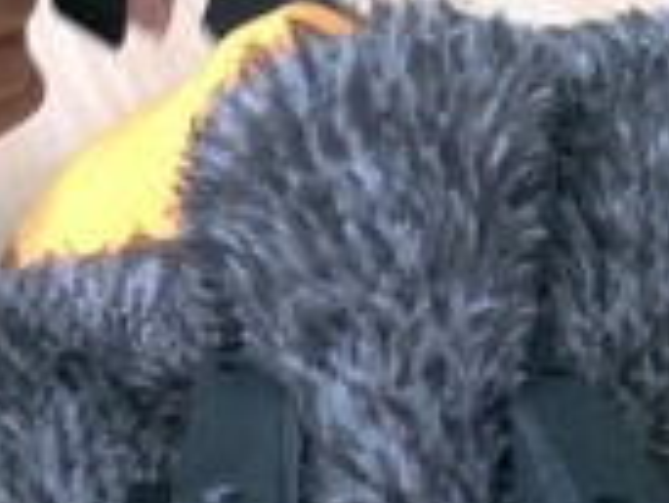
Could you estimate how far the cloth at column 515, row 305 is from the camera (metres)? 0.090 m
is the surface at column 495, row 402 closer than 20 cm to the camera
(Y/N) Y
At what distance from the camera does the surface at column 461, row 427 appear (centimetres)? 8.7 cm
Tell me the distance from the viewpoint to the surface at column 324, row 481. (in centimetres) 8.7 cm
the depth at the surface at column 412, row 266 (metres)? 0.088 m
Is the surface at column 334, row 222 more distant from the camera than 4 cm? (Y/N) Y
